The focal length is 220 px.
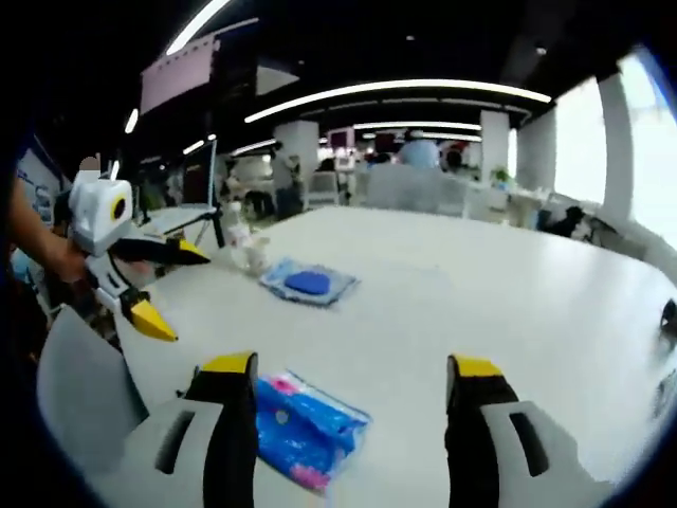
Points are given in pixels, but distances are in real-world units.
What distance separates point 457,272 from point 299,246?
1.551 feet

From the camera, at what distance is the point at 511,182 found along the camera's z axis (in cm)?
253.9

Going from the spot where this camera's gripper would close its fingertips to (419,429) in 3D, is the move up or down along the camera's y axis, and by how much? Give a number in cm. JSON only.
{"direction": "down", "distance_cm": 13.1}

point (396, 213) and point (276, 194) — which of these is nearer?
point (396, 213)

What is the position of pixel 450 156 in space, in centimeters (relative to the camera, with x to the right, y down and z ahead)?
(254.5, -255.0, 481.5)

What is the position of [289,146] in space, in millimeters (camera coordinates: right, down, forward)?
(-1518, -2840, 5101)

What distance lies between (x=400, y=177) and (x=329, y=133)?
2.759 meters

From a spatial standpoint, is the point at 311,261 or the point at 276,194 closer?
the point at 311,261

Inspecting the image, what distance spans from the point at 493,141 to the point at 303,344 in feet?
19.239

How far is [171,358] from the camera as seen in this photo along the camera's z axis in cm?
25.9

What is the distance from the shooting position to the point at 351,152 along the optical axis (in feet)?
11.091

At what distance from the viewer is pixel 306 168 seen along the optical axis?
5268mm

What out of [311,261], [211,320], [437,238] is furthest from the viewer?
[437,238]

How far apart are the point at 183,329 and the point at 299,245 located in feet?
1.486

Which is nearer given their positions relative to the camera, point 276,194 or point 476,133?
point 276,194

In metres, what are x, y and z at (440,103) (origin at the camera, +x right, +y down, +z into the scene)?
(2.249, -3.784, 4.200)

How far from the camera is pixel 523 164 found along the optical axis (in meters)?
4.099

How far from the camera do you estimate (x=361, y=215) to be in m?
1.042

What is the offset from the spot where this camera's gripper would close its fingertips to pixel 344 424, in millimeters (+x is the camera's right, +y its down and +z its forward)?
(-16, 116, 56)

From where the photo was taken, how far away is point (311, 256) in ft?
2.052

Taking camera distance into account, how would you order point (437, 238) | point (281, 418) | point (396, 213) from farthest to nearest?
point (396, 213) > point (437, 238) > point (281, 418)

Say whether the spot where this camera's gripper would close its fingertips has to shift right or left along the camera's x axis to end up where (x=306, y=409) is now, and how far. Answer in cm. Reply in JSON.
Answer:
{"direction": "left", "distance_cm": 5.4}

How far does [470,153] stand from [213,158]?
587.2 centimetres

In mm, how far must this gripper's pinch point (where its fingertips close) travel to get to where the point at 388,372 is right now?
171

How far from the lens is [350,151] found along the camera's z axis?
336.6 centimetres

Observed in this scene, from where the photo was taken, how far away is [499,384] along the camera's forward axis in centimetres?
6.6

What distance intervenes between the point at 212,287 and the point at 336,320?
334mm
